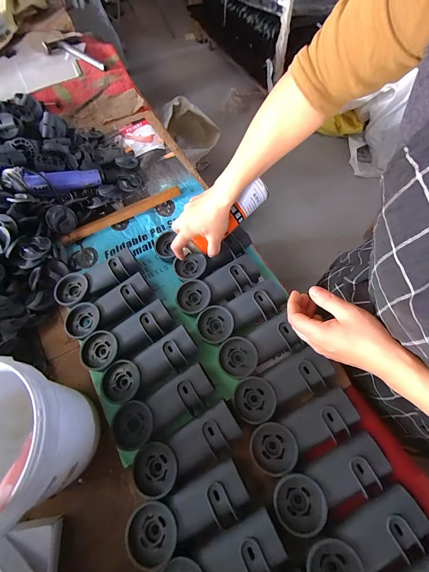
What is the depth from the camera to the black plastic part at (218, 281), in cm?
48.9
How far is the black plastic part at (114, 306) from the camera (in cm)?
47.7
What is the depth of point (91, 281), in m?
0.487
